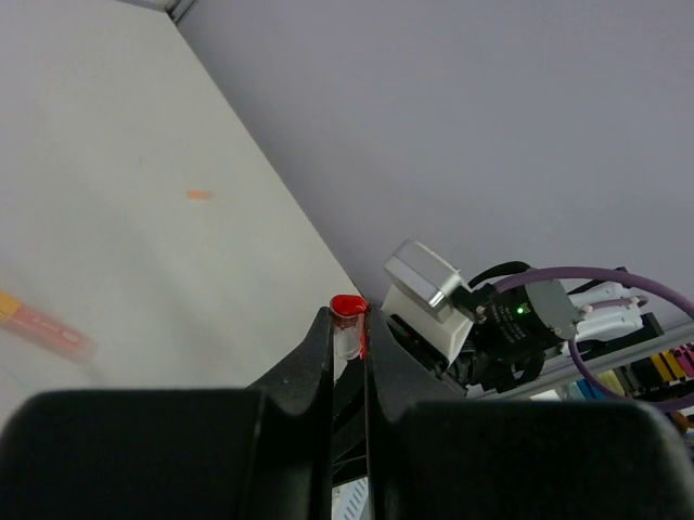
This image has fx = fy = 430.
what is distance of the spot at pixel (50,242) to the camera
16.3 inches

Which one's further back, the spot at pixel (364,133) or the spot at pixel (635,62)?
the spot at pixel (364,133)

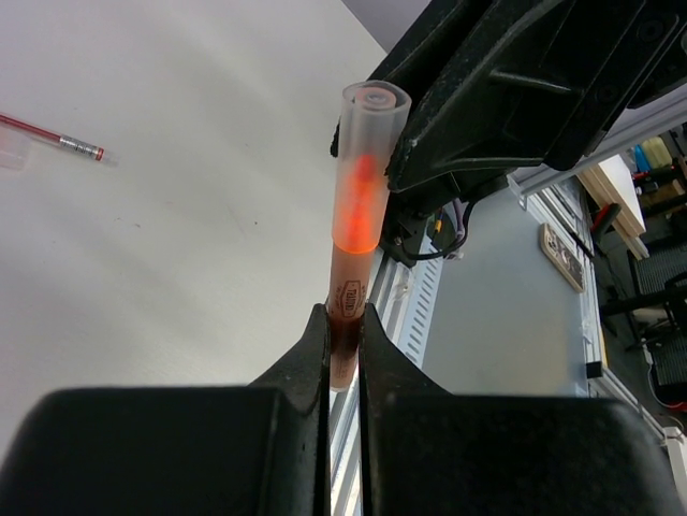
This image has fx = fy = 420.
what is distance of the spot at pixel (83,125) to the camera
11.5 inches

Which one's further back, the spot at pixel (174,232) or the spot at pixel (608,287)?
the spot at pixel (608,287)

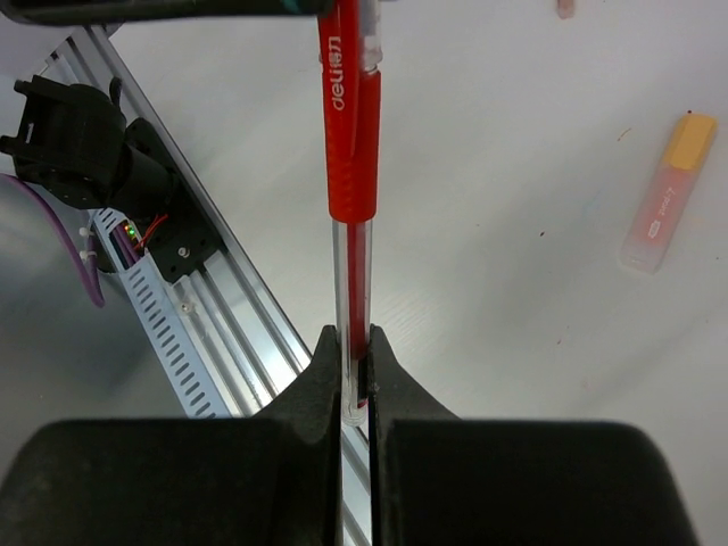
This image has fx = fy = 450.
what is distance of the spot at pixel (125,431) to the camera
1.4 inches

Which one's further back, the spot at pixel (267,361) or the spot at pixel (193,24)?
the spot at pixel (193,24)

